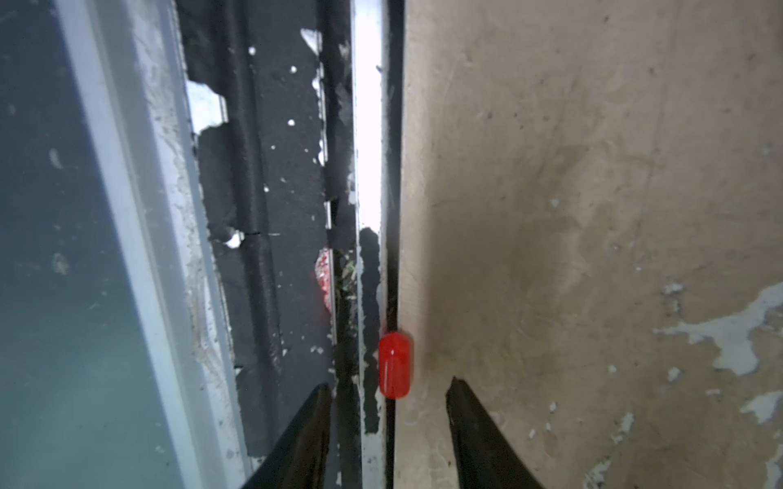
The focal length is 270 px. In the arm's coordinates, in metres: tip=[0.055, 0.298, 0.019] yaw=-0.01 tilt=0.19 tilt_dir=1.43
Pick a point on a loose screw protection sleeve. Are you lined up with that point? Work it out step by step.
Loose screw protection sleeve: pixel (394, 364)
Spot straight below the gripper: (391, 381)
Gap right in the picture ≈ 0.001 m
Gap up in the picture ≈ 0.007 m
Picture right, in the arm's axes = (cos(yaw), sin(yaw)) = (cos(-0.01), sin(-0.01)) = (1.000, -0.010)
Picture up, in the arm's axes = (-sin(yaw), cos(yaw)) = (0.010, 1.000)
Move = gap right · picture right + gap up · picture up = 0.001 · (1.000, -0.010) + 0.007 · (0.010, 1.000) = (0.001, 0.007) m
Goal = tip + move = (0.055, 0.298) + (0.001, 0.007) = (0.056, 0.305) m
Distance to move = √(0.001² + 0.007²) = 0.007 m
Lined up (within 0.02 m)? 0.007 < 0.02, so yes
